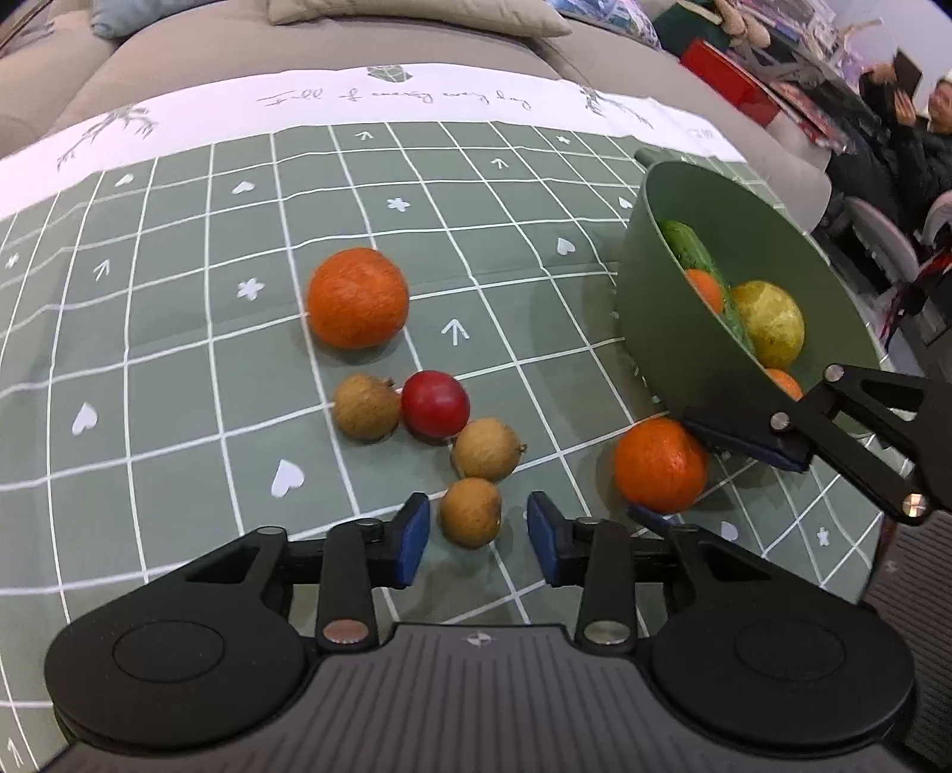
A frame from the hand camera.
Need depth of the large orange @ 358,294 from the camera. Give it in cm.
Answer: Approximately 17.2 cm.
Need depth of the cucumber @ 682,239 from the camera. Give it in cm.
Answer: Approximately 23.5 cm.
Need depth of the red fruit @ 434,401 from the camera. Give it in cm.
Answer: Approximately 17.4 cm.
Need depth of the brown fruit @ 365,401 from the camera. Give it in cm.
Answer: Approximately 16.6 cm.
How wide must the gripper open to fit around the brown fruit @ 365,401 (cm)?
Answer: Around 2.6 cm across.
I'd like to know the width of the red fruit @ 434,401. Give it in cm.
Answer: Approximately 2.8 cm.
